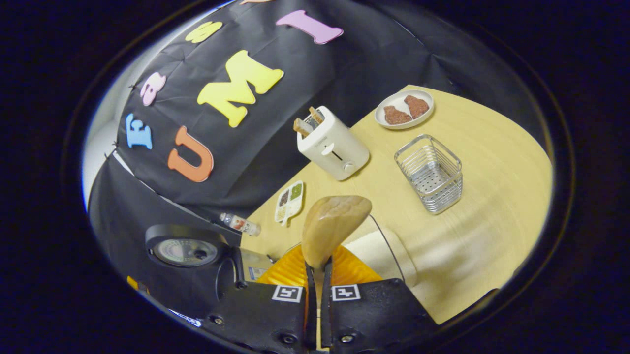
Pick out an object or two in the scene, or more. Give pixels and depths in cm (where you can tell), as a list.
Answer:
- wooden table (492, 197)
- wire chopstick holder (432, 171)
- white toaster (332, 143): 34.9 cm
- divided seasoning dish (289, 200): 58.5 cm
- cooker lid (185, 251)
- wooden spoon (335, 221): 8.0 cm

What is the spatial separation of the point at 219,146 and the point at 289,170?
1.258 feet

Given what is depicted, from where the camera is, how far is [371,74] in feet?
1.717

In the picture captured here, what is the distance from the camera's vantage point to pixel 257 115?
1.989ft

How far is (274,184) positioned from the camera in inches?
31.92

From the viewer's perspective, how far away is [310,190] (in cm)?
54.7

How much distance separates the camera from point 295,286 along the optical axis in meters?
0.064

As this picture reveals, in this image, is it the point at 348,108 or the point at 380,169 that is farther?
the point at 348,108

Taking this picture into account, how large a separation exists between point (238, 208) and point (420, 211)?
0.925 meters

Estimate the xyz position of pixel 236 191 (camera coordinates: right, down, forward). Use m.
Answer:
(-0.439, 0.067, 0.799)

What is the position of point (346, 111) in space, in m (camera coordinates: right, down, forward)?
(0.137, -0.344, 0.633)

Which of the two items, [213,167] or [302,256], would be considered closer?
[302,256]

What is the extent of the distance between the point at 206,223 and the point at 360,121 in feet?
3.588

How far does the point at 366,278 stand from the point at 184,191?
106.8cm

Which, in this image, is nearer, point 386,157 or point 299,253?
point 299,253

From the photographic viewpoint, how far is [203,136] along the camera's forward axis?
60.7cm

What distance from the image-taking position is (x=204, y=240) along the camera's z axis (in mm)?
273

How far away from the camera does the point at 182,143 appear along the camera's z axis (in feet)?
1.929
